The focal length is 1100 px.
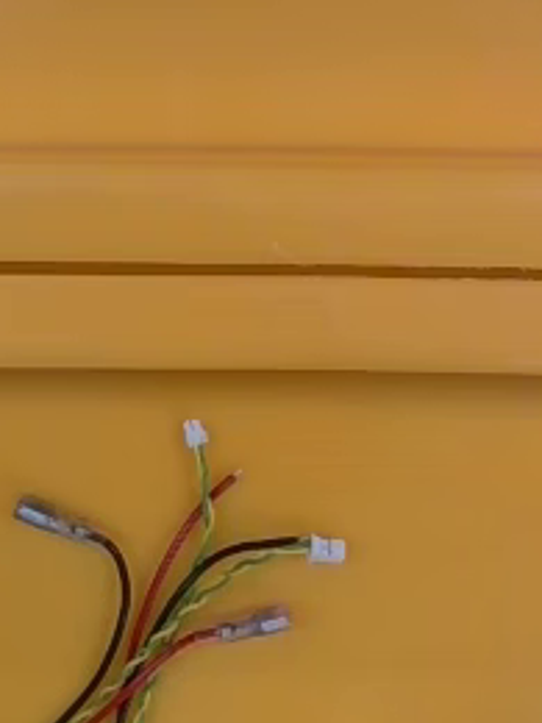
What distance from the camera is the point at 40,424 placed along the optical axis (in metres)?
0.24

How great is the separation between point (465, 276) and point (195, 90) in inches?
3.24

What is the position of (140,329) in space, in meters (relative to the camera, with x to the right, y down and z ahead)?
(-0.021, -0.005, 0.178)

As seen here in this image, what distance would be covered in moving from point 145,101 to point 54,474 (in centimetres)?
8.2

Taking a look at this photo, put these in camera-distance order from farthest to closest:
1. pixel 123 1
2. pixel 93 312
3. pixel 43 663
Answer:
pixel 43 663
pixel 123 1
pixel 93 312

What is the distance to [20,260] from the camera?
176 millimetres

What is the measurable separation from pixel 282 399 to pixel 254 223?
74 millimetres

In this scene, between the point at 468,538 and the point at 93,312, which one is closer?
the point at 93,312

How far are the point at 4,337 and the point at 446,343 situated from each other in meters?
0.07

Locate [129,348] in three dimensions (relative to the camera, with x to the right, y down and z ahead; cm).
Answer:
(-2.3, -0.2, 17.9)

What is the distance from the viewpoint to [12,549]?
24.7 cm

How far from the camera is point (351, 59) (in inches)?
9.26

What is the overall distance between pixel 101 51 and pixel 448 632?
0.491 ft

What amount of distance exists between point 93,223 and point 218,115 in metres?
0.07

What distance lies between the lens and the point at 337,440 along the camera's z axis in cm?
24.7

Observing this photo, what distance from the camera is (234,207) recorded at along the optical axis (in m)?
0.18

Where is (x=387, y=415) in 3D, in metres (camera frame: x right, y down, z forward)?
(0.026, 0.013, 0.246)

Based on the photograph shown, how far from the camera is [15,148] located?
235 mm

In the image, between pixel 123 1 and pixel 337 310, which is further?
pixel 123 1

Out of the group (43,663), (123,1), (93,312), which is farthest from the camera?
(43,663)

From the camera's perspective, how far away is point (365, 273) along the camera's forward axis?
0.592 feet

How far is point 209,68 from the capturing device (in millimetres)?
234

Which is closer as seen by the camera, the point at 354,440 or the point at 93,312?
the point at 93,312
